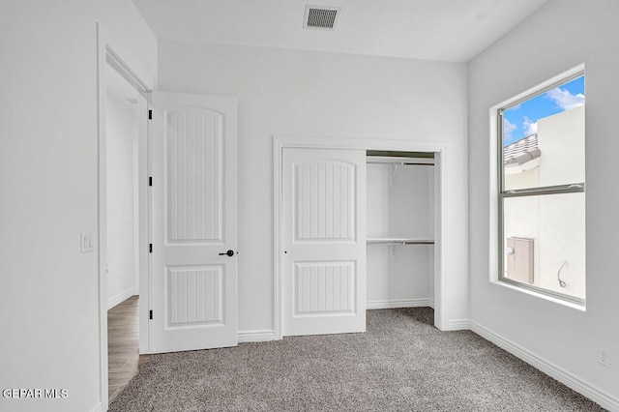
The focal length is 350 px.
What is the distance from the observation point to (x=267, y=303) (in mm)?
3430

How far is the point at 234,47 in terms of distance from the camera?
133 inches

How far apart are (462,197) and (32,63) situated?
366 centimetres

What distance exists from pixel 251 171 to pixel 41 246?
1.99 metres

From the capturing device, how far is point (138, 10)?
2799 millimetres

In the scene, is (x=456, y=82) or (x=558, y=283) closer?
(x=558, y=283)

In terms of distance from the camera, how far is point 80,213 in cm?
194

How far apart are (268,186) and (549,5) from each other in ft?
8.97

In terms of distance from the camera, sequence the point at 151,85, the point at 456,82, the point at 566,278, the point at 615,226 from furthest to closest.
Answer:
the point at 456,82, the point at 151,85, the point at 566,278, the point at 615,226

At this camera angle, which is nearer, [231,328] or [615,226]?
[615,226]

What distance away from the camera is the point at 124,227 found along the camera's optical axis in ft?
16.7

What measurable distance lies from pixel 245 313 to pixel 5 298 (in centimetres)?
217

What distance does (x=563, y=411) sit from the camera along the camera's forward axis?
86.7 inches

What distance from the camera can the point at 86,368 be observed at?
1984 millimetres

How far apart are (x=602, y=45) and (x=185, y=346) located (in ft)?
12.8

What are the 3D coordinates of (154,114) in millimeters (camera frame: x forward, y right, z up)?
(3102, -1374, 809)

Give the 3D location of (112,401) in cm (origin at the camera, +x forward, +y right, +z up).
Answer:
(232, -131, -130)

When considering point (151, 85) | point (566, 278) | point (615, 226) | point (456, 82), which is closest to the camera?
point (615, 226)

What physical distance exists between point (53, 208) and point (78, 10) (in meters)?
1.11

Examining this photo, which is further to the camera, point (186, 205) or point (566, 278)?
point (186, 205)

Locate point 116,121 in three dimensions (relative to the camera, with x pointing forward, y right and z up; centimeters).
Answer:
(486, -268, 117)

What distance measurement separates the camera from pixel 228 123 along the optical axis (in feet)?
10.6

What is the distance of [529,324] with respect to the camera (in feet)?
9.58
